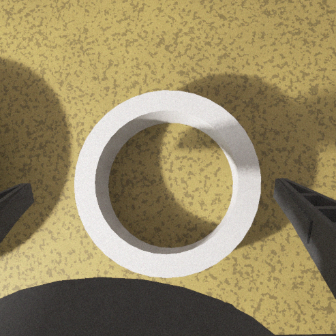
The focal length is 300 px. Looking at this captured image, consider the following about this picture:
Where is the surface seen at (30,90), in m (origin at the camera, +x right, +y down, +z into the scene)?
(-0.092, -0.051, 0.197)

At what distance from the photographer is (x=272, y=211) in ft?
0.56

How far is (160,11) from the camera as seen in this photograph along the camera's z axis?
195 millimetres

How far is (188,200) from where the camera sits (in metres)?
0.18

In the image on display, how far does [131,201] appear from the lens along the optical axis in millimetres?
180

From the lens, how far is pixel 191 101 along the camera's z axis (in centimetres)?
16.0

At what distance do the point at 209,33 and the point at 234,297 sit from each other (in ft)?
0.53

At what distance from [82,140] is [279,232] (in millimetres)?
132

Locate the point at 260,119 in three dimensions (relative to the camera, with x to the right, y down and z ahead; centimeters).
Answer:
(5.6, -3.0, 17.9)

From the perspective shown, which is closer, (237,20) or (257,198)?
(257,198)

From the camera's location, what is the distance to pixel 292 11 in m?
0.18

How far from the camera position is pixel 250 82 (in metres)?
0.18

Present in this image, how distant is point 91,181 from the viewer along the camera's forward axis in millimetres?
160

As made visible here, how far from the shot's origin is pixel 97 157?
0.16 m

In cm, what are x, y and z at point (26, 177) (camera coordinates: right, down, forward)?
(-9.0, 0.6, 19.0)

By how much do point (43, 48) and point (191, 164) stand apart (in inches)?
5.03

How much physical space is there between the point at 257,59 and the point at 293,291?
13.9 centimetres

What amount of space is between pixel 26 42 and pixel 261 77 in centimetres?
15.9

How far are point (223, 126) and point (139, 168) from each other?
0.06m

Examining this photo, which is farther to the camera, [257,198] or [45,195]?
[45,195]
